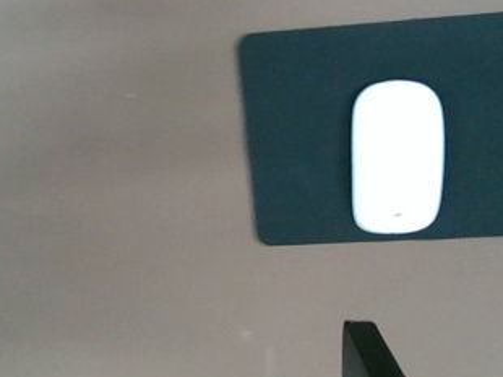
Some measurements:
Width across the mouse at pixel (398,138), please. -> Approximately 2.4 inches
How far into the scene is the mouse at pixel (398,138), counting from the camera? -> Approximately 16.9 inches
